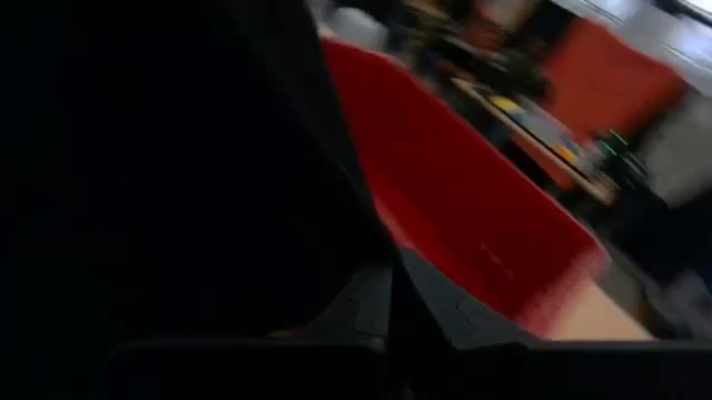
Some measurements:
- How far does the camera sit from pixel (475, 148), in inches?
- I'd estimate 25.9 in.
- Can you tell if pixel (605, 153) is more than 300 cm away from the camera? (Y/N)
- N.
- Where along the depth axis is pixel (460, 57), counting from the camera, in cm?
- Estimated at 290.1 cm.
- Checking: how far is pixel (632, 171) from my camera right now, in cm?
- It's roughly 234.5 cm from the lens.
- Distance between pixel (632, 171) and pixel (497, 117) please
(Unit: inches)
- Close to 37.6 in.
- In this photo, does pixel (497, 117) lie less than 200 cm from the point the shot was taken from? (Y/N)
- N.
